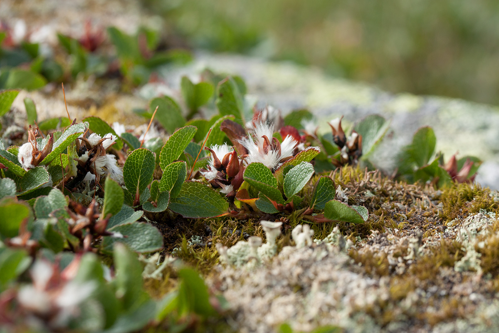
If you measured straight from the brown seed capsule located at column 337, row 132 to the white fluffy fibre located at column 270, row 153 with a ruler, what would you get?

2.9 centimetres

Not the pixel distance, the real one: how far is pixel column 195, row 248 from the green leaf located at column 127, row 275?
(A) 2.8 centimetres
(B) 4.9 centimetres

A

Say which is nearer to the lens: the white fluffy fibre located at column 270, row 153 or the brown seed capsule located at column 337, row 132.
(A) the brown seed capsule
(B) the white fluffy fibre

B

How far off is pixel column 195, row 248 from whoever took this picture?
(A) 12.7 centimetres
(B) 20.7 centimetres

A

